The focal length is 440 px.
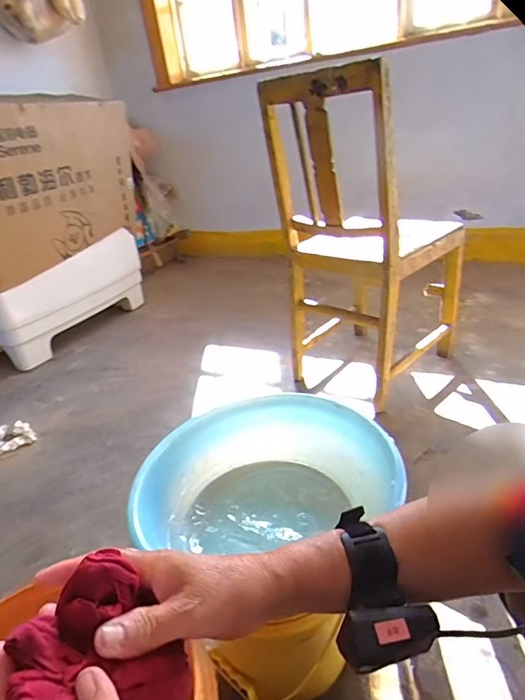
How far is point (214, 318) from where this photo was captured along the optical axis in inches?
78.37

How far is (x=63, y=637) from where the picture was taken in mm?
259

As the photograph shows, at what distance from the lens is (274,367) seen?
5.017ft

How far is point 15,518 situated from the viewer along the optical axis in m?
1.045

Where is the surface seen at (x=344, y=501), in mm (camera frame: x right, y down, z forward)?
(122, 225, 654)

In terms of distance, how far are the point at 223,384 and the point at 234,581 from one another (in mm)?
1182

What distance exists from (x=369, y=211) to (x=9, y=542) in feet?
7.026

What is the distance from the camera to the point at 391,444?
59.4 cm

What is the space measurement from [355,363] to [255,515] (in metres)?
0.948

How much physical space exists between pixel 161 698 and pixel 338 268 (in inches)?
41.16

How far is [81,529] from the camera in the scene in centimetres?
99.3

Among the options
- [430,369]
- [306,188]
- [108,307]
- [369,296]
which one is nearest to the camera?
[306,188]

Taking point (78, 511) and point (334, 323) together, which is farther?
point (334, 323)

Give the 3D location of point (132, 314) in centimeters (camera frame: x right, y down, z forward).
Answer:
(-61.8, -16.9, 208.8)

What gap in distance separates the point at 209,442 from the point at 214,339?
3.812ft

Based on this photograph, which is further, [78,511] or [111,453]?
[111,453]

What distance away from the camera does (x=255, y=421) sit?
732 mm

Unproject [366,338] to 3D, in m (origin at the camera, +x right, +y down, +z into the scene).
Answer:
(0.397, -0.044, 1.677)

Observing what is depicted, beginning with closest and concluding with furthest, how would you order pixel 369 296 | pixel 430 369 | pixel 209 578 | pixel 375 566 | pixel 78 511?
1. pixel 209 578
2. pixel 375 566
3. pixel 78 511
4. pixel 430 369
5. pixel 369 296

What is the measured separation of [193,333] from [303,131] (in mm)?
1034

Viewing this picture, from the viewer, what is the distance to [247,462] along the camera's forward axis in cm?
73.2

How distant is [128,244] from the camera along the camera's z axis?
2.091 metres

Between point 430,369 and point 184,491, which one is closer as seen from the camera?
point 184,491
